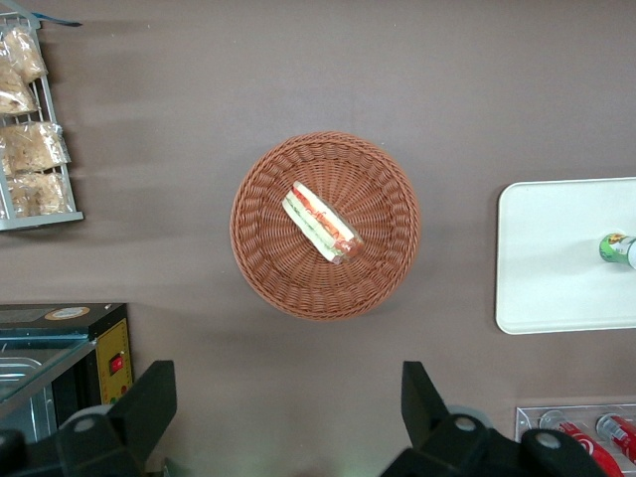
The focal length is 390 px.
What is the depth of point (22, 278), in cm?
63.4
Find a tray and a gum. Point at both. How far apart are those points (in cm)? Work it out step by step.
Tray: pixel (547, 258), depth ≈ 64.9 cm
Gum: pixel (616, 249), depth ≈ 60.2 cm
Offset across the image ≈ 8.3 cm
Depth offset = 64.9 - 60.2 = 4.7 cm
Distance = √(offset across the image² + depth offset²) = √(8.3² + 4.7²) = 9.5 cm
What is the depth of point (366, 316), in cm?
65.8
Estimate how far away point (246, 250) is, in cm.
58.5
